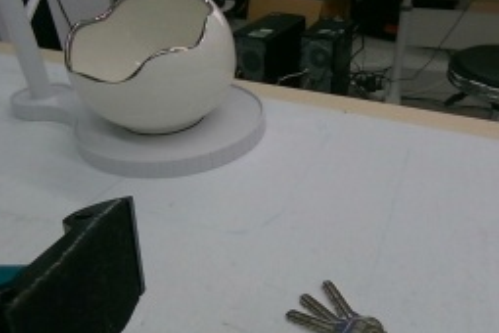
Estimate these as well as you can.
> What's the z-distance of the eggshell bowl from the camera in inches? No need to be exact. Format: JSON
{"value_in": 12}
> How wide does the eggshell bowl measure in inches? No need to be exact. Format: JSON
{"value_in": 5}
